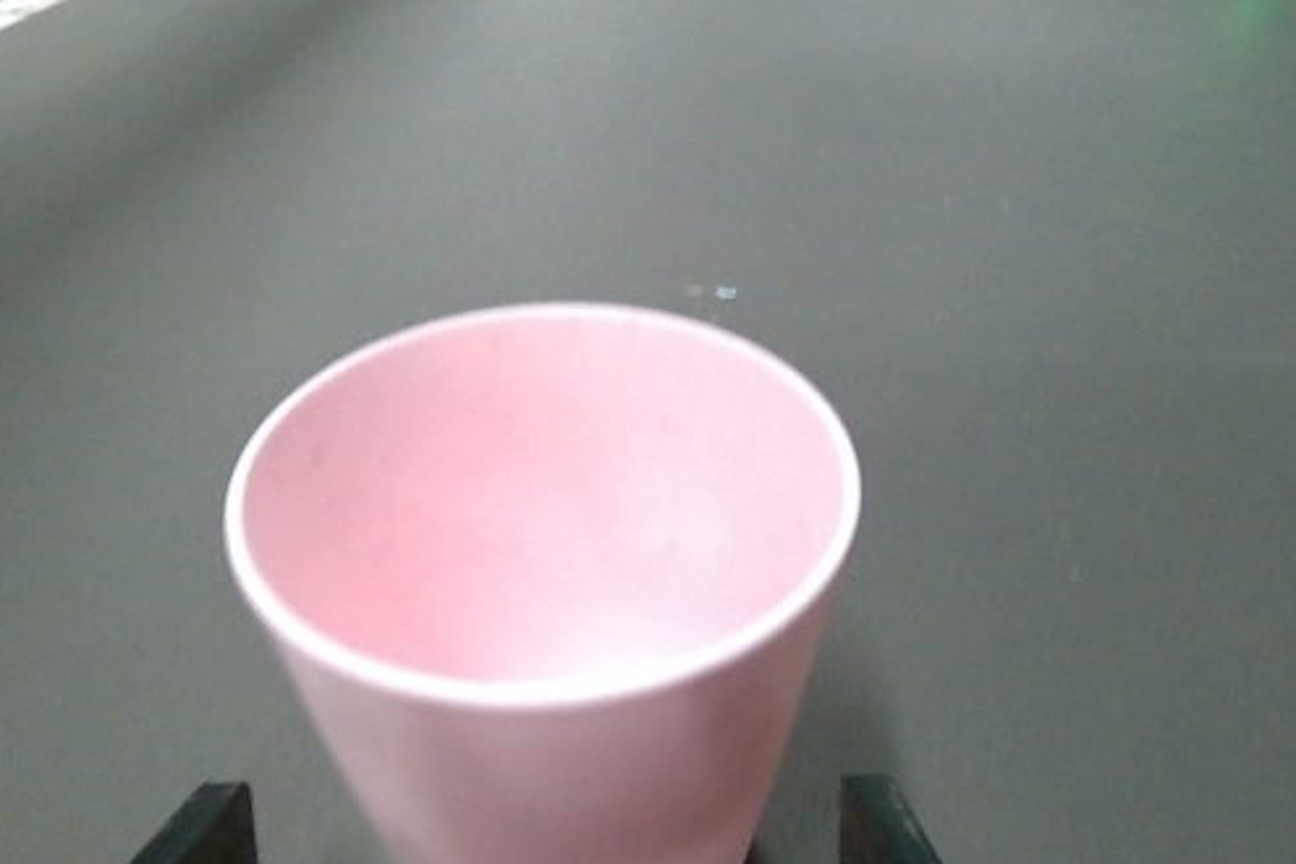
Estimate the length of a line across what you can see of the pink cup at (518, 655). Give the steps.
Physical span ≈ 6.9 cm
Opposite edges: (334, 757), (857, 469)
Apparent span = √((857 - 334)² + (757 - 469)²) = 597 px
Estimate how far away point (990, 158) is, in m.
0.409
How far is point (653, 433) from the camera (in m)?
0.155
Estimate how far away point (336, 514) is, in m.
0.144
